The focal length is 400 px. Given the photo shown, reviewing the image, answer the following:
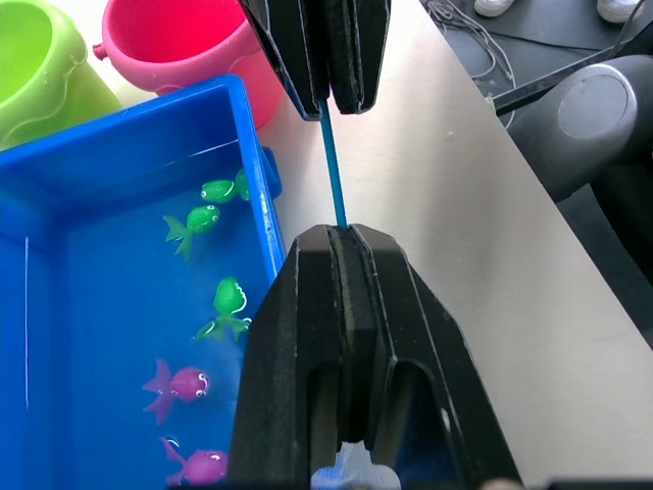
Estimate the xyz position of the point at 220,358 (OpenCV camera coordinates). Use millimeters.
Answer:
(-60, 65, 228)

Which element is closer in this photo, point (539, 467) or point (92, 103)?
point (539, 467)

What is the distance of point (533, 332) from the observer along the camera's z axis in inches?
8.69

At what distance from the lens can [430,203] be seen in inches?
10.45

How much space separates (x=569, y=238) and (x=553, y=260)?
0.72 inches

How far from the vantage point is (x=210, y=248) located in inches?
10.20

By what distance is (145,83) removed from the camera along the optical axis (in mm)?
237

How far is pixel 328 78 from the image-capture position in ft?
0.309

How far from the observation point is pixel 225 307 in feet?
0.779

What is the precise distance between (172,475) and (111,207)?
17.6 centimetres

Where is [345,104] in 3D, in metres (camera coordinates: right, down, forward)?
(0.004, -0.033, 0.095)

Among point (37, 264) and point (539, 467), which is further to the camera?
point (37, 264)

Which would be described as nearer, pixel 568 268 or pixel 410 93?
pixel 568 268

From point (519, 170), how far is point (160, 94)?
9.18 inches

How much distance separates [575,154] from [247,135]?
307 mm

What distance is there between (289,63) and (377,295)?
0.056 m

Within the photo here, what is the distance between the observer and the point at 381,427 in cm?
6.1

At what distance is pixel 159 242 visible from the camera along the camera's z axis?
0.269 meters

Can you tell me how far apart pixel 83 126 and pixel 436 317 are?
0.254m

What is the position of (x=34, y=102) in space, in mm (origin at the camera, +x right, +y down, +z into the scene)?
(-182, -88, 248)

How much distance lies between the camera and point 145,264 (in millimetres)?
265
